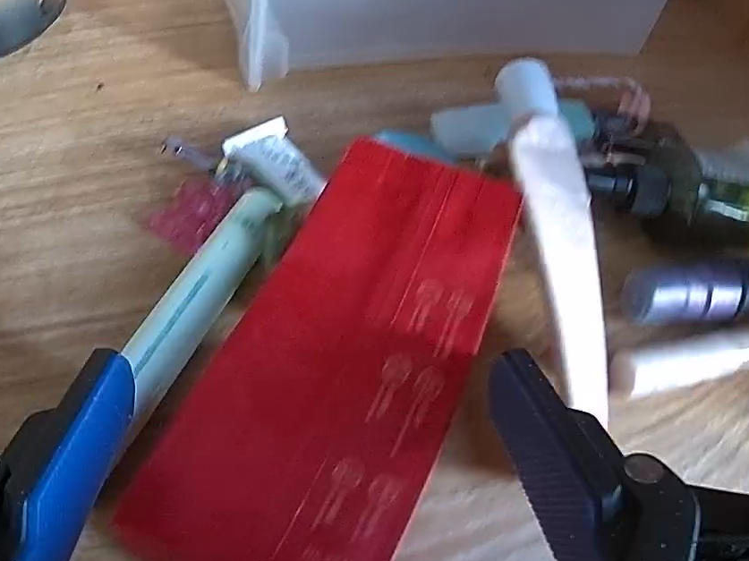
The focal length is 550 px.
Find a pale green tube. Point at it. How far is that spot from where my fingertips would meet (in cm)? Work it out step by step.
Where the fingertips would meet: pixel (307, 355), depth ≈ 13.1 cm
Pale green tube: pixel (158, 351), depth ≈ 13.4 cm
Ahead = object depth - fingertip depth = 13.4 - 13.1 = 0.3 cm
Right of the fingertips ≈ -3.8 cm
Down from the fingertips ≈ 0.1 cm
Distance = √(ahead² + right² + down²) = √(0.3² + (-3.8)² + 0.1²) = 3.8 cm
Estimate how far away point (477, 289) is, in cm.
13.2
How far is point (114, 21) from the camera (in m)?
0.26
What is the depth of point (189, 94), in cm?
22.4
